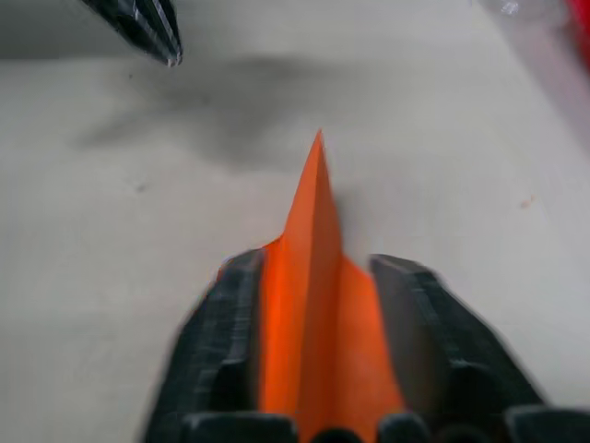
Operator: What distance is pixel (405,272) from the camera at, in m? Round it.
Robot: Maybe 0.08 m.
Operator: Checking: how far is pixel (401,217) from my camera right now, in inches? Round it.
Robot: Looks like 7 in.
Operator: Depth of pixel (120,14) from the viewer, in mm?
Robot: Pixel (120,14) sits about 136 mm away.
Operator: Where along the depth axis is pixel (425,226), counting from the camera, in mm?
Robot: 172 mm, roughly.
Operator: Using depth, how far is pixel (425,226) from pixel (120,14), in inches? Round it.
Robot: About 6 in.
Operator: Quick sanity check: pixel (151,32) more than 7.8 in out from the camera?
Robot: no
